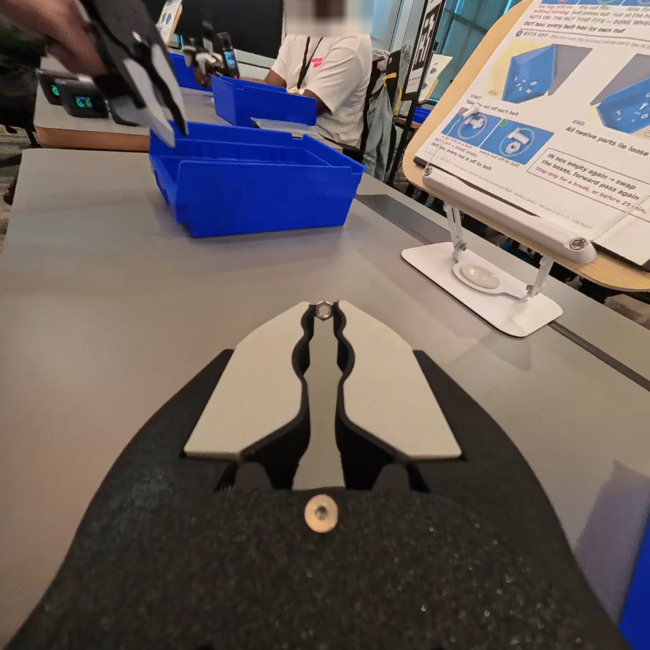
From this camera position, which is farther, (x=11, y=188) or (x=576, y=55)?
(x=11, y=188)

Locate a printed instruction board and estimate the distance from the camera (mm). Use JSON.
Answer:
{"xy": [562, 123], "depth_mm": 283}

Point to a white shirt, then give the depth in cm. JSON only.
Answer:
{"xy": [334, 77], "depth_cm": 106.8}

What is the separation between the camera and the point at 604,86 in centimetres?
26.7

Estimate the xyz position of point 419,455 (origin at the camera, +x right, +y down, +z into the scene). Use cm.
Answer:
(2.2, 3.0, 6.3)

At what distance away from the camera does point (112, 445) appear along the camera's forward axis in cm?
18.3

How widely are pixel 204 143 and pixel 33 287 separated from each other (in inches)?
14.04

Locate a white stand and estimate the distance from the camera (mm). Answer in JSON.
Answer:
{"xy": [492, 295], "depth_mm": 416}

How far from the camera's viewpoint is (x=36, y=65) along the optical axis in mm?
1376

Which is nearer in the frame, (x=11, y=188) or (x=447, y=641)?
(x=447, y=641)

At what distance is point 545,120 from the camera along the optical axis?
0.961 ft

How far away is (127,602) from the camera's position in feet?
0.130

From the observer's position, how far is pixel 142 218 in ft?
1.322

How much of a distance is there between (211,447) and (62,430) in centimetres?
19.7

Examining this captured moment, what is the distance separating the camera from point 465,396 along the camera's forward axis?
78 millimetres

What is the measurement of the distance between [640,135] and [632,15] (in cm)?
12.7

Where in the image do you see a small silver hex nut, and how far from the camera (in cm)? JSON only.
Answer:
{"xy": [322, 310], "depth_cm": 13.9}

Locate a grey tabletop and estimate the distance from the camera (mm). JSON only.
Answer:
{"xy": [105, 299], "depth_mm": 276}

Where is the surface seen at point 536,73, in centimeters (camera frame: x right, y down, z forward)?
(23.7, -28.2, 30.6)

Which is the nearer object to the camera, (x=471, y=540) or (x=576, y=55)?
(x=471, y=540)

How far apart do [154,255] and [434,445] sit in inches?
15.10

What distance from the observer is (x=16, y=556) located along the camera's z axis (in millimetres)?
139
